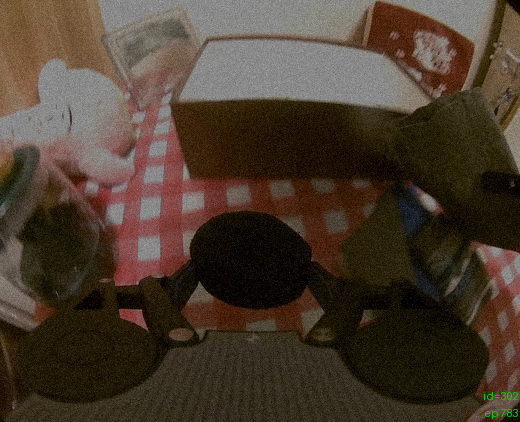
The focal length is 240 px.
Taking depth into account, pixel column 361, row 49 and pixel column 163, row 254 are 0.472 metres apart.
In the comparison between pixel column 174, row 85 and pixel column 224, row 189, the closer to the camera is pixel column 224, row 189.
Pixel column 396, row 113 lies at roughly 0.210 metres from the camera.
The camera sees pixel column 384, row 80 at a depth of 0.370 metres.
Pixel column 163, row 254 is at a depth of 0.251 metres.
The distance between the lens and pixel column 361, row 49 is 0.349 metres.
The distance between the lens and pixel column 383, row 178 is 0.300 metres.
